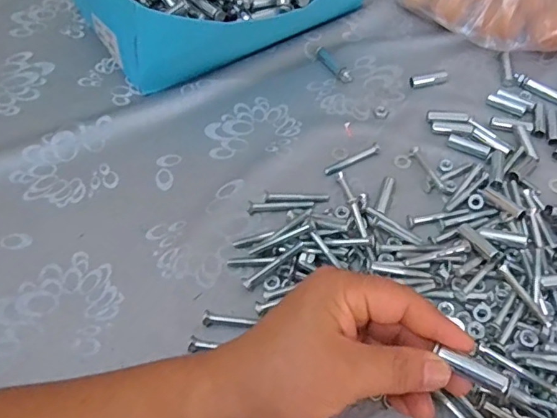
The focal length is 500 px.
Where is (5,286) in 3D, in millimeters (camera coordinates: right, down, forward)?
(-200, 56, 404)

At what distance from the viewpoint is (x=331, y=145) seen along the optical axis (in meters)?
0.462

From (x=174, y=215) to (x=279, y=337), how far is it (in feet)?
0.662

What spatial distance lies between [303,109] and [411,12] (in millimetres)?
201

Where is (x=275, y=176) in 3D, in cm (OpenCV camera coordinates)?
(-0.1, -3.0, 44.2)

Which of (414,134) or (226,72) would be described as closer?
(414,134)

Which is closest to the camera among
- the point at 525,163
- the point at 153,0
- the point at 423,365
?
the point at 423,365

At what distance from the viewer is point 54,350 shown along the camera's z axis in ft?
1.229

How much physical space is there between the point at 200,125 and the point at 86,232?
0.140m

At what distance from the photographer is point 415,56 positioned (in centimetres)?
52.4

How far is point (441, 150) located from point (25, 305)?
363 millimetres

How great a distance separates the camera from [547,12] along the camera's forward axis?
1.596 ft

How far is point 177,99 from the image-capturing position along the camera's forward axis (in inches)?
19.91

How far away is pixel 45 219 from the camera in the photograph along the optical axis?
437 millimetres

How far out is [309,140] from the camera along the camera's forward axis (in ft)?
1.534

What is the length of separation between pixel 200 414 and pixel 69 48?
0.441 m

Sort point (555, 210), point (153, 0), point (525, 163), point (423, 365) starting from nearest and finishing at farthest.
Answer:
point (423, 365), point (555, 210), point (525, 163), point (153, 0)

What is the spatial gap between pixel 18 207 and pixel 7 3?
0.990 ft

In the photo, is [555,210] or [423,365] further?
[555,210]

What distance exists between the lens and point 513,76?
0.491 m

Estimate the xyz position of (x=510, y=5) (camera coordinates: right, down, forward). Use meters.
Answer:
(0.236, -0.208, 0.472)

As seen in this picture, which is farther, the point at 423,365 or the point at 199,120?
the point at 199,120

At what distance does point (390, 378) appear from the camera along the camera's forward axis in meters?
0.254
